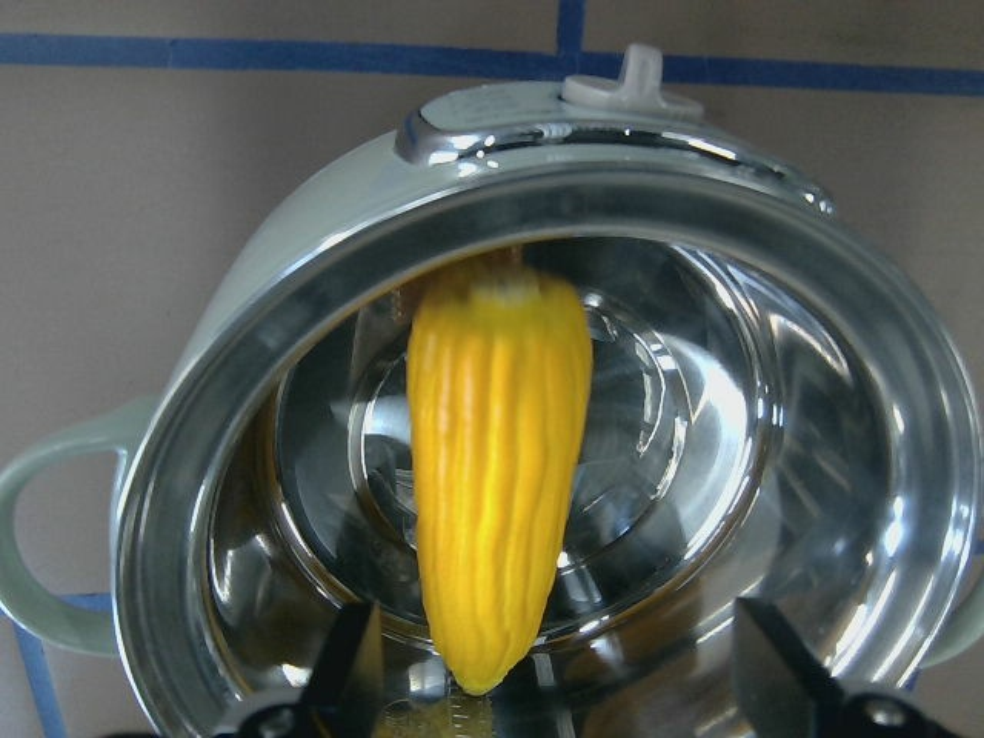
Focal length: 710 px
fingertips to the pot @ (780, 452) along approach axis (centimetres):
10
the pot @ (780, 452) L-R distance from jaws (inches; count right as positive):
4
